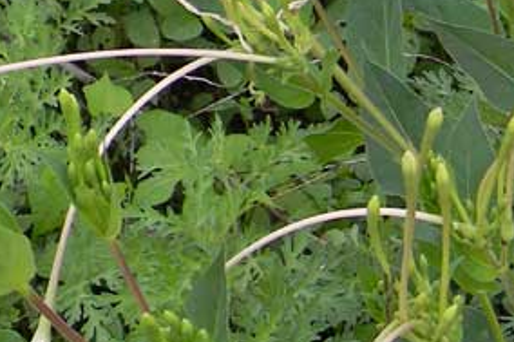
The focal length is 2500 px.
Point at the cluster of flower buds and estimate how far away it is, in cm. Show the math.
Location: (89, 174)
Opposite edges: (64, 91), (109, 237)
Span in the image = √((109 - 64)² + (237 - 91)²) = 153 px
Real span ≈ 4.1 cm
Distance = focal length · real span / span in the image = 2500 · 4.1 / 153 = 67.0 cm
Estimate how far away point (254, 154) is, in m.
0.934
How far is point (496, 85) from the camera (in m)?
0.791
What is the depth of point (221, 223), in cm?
88.8
